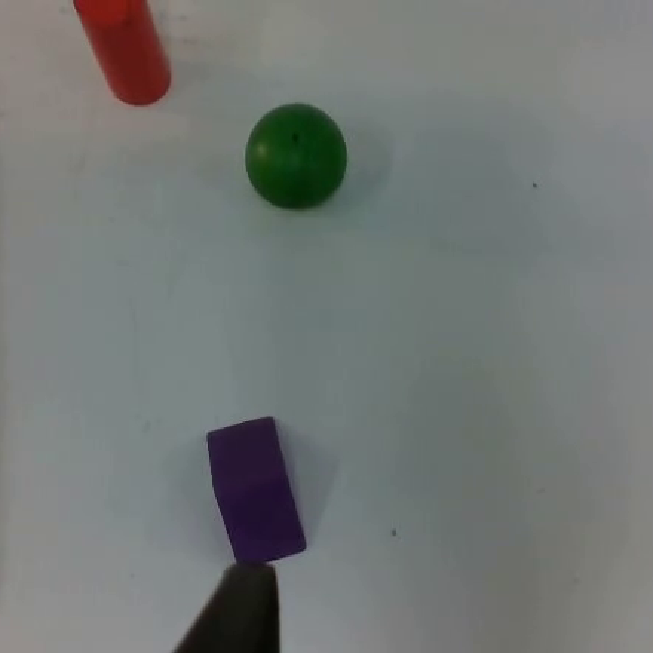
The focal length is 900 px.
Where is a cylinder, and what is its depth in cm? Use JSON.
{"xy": [123, 51], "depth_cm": 38.7}
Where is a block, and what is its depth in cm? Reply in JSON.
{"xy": [256, 491], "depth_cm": 34.4}
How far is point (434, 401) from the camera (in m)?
0.384
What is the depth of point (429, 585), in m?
0.364
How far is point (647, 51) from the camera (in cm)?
42.6
